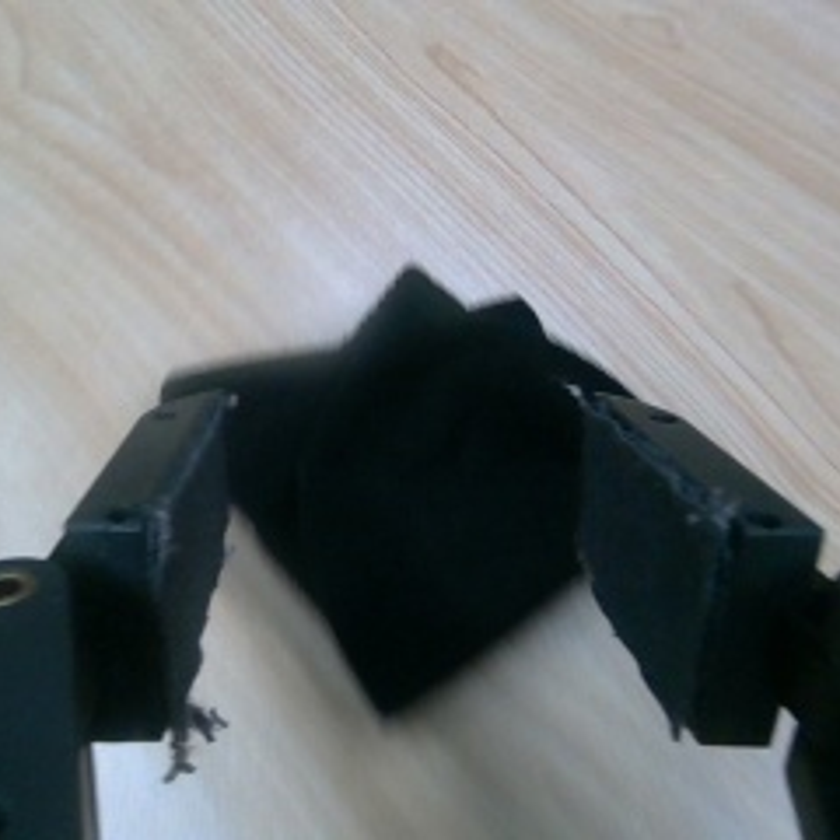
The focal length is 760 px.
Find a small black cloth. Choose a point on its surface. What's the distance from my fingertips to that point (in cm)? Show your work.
Where the fingertips would meet: pixel (388, 463), depth ≈ 11.2 cm
Small black cloth: pixel (404, 435), depth ≈ 14.8 cm
Forward = object depth - fingertip depth = 14.8 - 11.2 = 3.6 cm
Right of the fingertips ≈ 0.6 cm
Down from the fingertips ≈ -0.3 cm
Total distance = √(forward² + right² + down²) = √(3.6² + 0.6² + (-0.3)²) = 3.7 cm
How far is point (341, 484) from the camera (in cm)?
14.8
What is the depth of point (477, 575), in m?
0.140
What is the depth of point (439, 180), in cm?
21.2
